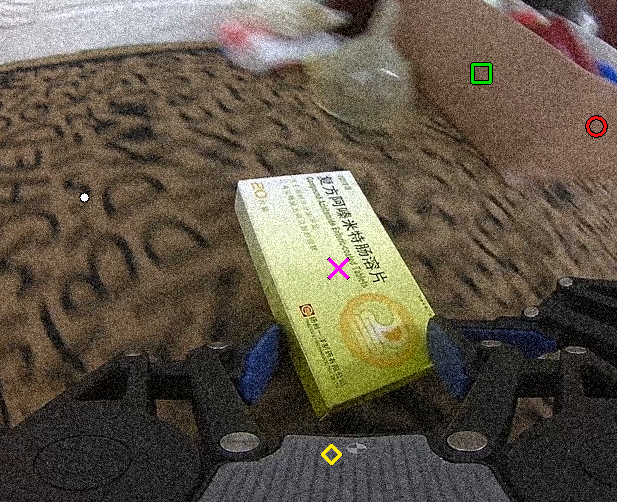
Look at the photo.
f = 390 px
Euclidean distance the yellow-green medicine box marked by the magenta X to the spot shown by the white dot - 15.0 cm
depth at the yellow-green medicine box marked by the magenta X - 15.7 cm
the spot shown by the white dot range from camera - 19.3 cm
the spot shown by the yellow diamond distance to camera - 5.9 cm
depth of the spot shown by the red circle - 25.0 cm
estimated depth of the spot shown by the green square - 28.0 cm
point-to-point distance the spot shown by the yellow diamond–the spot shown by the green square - 32.1 cm
